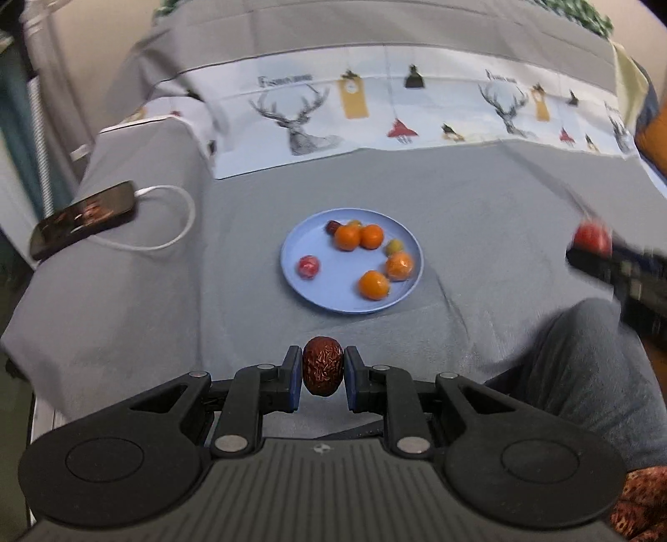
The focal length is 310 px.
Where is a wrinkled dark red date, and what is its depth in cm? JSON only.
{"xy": [322, 370], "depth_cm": 13.7}
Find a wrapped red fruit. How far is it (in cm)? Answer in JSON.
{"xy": [309, 267], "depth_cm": 42.0}
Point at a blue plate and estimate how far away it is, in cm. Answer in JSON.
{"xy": [334, 300], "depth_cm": 41.0}
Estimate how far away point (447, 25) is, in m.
0.56
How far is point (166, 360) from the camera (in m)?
0.28
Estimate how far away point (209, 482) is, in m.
0.05
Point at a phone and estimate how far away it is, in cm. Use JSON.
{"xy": [84, 219], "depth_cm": 28.8}
